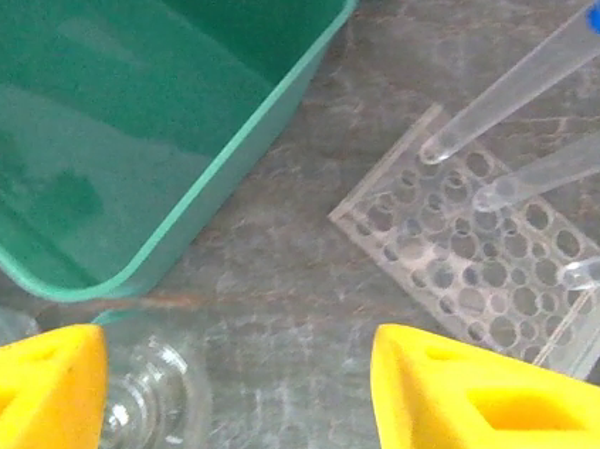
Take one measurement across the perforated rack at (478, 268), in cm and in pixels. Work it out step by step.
Physical size: about 13.1 cm
Opposite edges: (378, 162), (599, 353)
Apparent size = sqrt((599 - 378)^2 + (353 - 162)^2) = 292 px
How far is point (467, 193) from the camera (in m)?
0.302
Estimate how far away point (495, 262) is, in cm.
29.1
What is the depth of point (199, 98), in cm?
31.2
